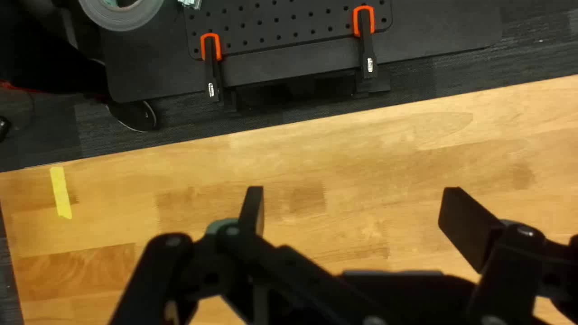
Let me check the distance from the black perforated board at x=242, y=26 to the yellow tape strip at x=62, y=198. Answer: Roughly 16.2 inches.
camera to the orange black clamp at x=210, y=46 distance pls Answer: Roughly 20.5 inches.
